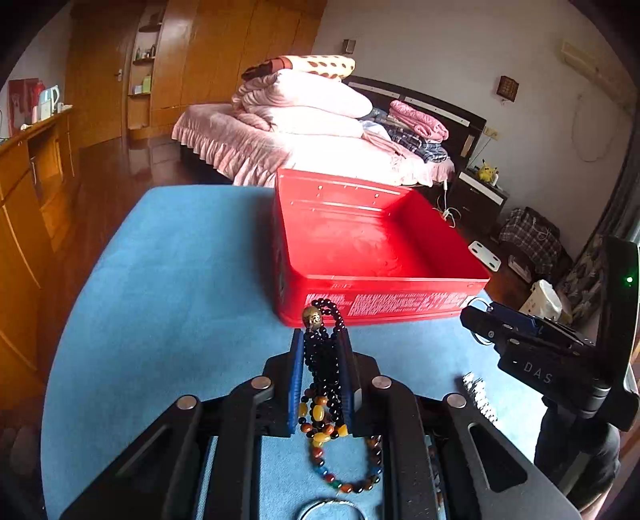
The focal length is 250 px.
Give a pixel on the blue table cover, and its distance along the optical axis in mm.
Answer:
(180,280), 235 mm

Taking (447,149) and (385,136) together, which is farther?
(447,149)

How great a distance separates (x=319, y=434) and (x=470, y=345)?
0.247 meters

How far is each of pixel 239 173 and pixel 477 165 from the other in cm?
222.6

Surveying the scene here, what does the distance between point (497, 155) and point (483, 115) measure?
16.87 inches

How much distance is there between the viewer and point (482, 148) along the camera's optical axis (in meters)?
1.810

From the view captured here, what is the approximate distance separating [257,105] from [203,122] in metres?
0.591

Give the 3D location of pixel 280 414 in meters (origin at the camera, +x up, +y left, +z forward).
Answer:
(-0.041, 0.012, 0.063)

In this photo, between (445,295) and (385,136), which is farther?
(385,136)

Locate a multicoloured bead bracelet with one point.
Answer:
[348, 480]

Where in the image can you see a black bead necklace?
(323,360)

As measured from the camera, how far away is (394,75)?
209.3 centimetres

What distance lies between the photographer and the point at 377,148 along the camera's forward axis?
49.65 inches

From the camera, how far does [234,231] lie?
1.032 ft

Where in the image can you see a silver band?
[480,396]

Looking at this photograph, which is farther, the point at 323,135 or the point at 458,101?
the point at 458,101

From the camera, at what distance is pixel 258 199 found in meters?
0.387

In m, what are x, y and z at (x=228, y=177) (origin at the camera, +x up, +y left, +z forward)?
(0.477, 0.457, 1.106)

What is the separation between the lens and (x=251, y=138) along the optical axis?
96.7 centimetres

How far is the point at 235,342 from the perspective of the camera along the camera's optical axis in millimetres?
202

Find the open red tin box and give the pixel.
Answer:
(384,276)

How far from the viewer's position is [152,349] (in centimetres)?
17.2
